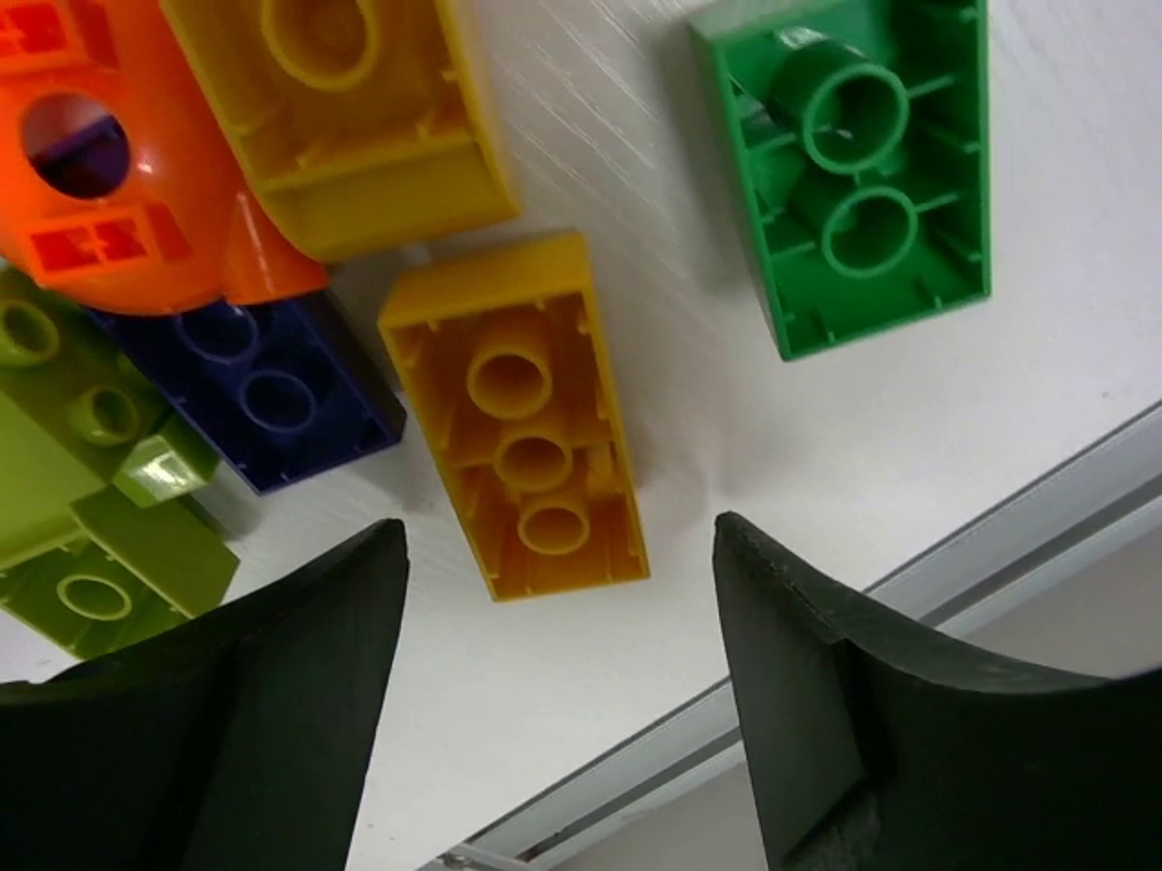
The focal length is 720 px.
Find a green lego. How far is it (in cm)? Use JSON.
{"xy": [854, 100], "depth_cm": 9.5}
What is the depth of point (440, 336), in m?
0.11
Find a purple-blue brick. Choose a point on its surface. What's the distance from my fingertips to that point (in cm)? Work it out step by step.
Where the fingertips would meet: pixel (559, 533), depth ≈ 14.9 cm
Purple-blue brick: pixel (273, 380), depth ≈ 12.5 cm
Ahead = object depth − fingertip depth = 12.5 − 14.9 = -2.4 cm
Right of the fingertips ≈ -4.9 cm
Down from the fingertips ≈ -3.0 cm
Straight-line distance = √(ahead² + right² + down²) = √((-2.4)² + (-4.9)² + (-3.0)²) = 6.2 cm
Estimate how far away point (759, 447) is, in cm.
14.9
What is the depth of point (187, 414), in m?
0.12
